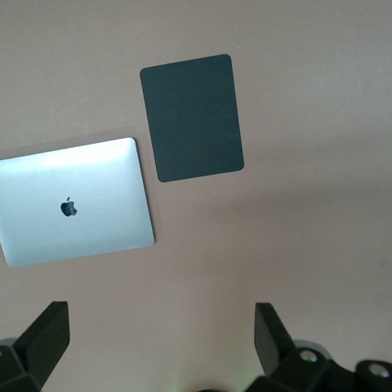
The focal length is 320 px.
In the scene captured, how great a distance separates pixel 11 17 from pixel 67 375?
2.379ft

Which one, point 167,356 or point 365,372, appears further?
point 167,356

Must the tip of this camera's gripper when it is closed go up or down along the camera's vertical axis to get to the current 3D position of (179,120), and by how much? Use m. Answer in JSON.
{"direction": "up", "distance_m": 0.202}

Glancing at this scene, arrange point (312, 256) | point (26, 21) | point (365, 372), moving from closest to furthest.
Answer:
point (365, 372) → point (26, 21) → point (312, 256)

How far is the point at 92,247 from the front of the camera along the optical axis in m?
0.620

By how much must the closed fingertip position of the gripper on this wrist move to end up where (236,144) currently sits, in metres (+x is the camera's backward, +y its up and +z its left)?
(-0.431, 0.159, -0.092)

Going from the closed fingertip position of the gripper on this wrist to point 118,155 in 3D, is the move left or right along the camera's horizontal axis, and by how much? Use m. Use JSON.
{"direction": "left", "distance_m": 0.128}

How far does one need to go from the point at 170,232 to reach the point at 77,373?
389mm

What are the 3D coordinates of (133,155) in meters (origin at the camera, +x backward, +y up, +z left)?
(-0.585, 0.075, 0.117)

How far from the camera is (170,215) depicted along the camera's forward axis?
24.32 inches

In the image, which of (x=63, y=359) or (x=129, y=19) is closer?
(x=129, y=19)

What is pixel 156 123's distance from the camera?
58.1 cm

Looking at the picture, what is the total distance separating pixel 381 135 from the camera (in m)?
0.603

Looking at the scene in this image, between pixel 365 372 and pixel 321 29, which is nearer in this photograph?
pixel 365 372

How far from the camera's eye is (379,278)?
2.165 ft

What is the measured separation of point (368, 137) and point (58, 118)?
0.578 metres

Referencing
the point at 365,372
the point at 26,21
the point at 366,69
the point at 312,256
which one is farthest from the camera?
the point at 312,256

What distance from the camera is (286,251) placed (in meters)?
0.641

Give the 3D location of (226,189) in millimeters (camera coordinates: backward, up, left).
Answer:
(-611, 13, -58)

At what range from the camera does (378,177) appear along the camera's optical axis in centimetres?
61.8

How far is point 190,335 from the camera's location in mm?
671

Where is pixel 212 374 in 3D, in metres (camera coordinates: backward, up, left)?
(-0.691, -0.393, -0.036)

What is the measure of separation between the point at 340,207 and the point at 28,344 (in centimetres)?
61.9

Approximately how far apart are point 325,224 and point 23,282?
62.3 centimetres

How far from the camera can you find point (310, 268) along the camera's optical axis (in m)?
0.650

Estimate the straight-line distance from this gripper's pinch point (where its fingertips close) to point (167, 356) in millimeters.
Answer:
591

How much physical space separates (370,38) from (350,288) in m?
0.475
